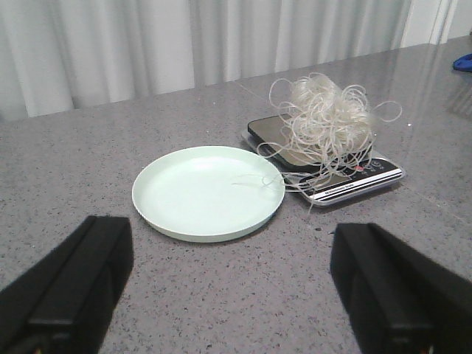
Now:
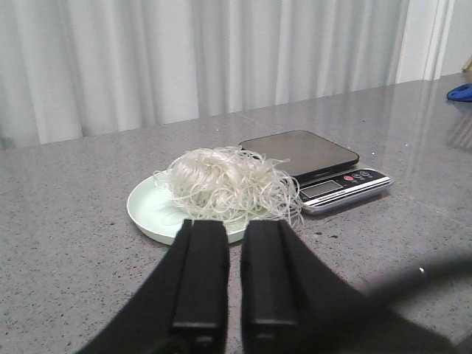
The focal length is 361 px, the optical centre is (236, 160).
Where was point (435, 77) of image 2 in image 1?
[442, 41]
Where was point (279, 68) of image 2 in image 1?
[279, 32]
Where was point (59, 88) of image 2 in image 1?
[45, 57]
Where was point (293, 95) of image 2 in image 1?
[293, 60]
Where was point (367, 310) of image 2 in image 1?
on the gripper
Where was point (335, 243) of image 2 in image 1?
hidden
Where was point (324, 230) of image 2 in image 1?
[323, 226]
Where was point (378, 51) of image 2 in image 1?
[385, 12]
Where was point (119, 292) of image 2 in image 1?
hidden
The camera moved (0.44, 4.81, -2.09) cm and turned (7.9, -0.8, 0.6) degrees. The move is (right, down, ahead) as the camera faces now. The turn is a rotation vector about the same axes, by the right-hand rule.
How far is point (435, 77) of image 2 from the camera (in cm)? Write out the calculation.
Same point in image 1: (442, 41)
Lens distortion: small
Without the rotation = (442, 41) rotated by (-7.9, 0.8, -0.6) degrees = (440, 91)
Shift in y = 91 - 77 = 14 px
Pixels from centre = 91 - 160 = -69 px
Depth = (focal length · move down - pixels from centre · move ahead) / shift = (361 · 4.81 - (-69) · (-2.09)) / 14 = (1736.41 - 144.21) / 14 = 1592.2 / 14 = 113.7 cm
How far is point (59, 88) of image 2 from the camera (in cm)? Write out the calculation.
Same point in image 1: (45, 57)
Lens distortion: small
Without the rotation = (45, 57) rotated by (-7.9, 0.8, -0.6) degrees = (56, 112)
Shift in y = 112 - 88 = 24 px
Pixels from centre = 112 - 160 = -48 px
Depth = (focal length · move down - pixels from centre · move ahead) / shift = (361 · 4.81 - (-48) · (-2.09)) / 24 = (1736.41 - 100.32) / 24 = 1636.09 / 24 = 68.2 cm
